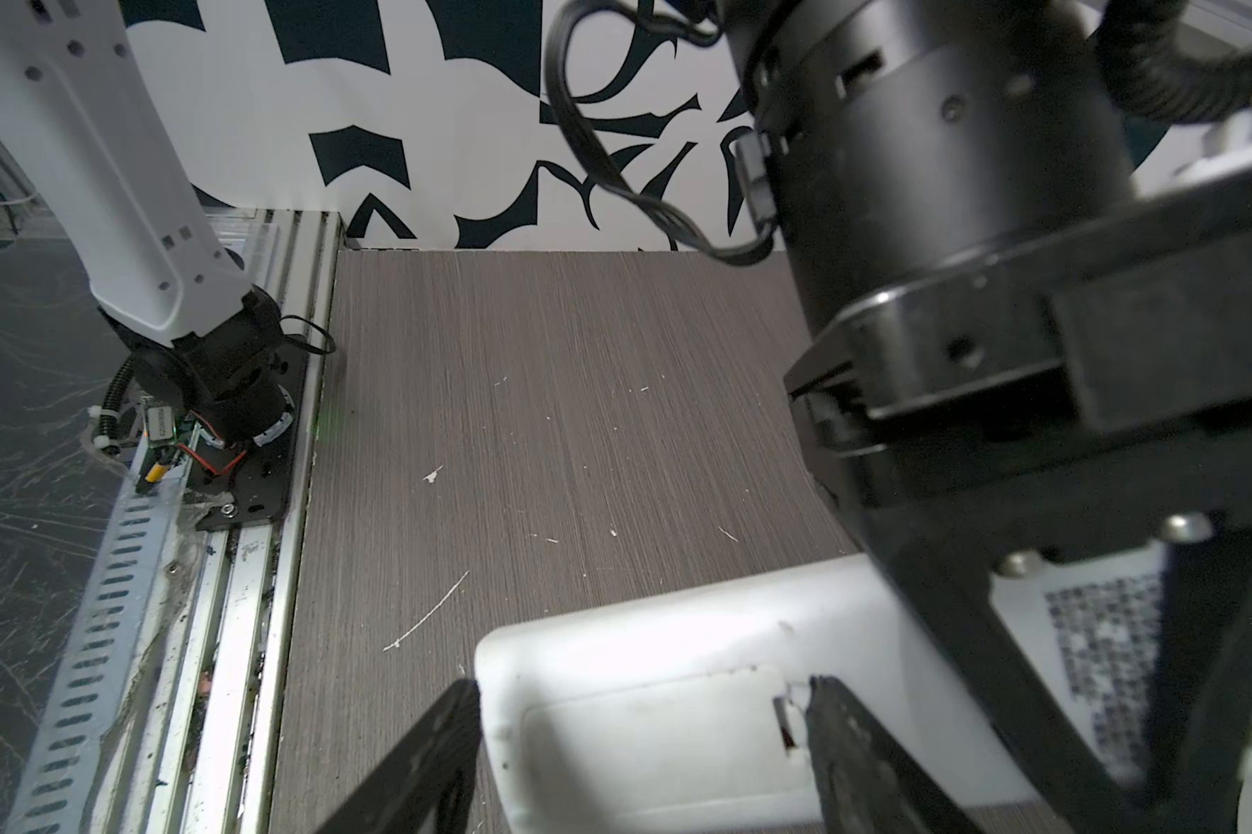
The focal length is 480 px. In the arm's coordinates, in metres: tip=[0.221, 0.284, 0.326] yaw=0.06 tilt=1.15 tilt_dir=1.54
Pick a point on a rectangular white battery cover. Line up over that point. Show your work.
Rectangular white battery cover: at (663, 762)
Where the gripper would land: (639, 708)
Error right in the picture ≈ 0.006 m
Error up in the picture ≈ -0.008 m
Picture right, in the arm's axes = (cos(yaw), sin(yaw)) = (cos(0.06), sin(0.06)) = (0.998, 0.060)
Picture up, in the arm's axes = (-sin(yaw), cos(yaw)) = (-0.060, 0.998)
Move = error right × picture right + error up × picture up = 0.006 × (0.998, 0.060) + (-0.008) × (-0.060, 0.998) = (0.006, -0.008) m
New position = tip + move = (0.221, 0.284) + (0.006, -0.008) = (0.227, 0.276) m
Distance to move = √(0.006² + (-0.008)²) = 0.010 m
Already lined up (within 0.02 m)? 0.010 < 0.02, so yes
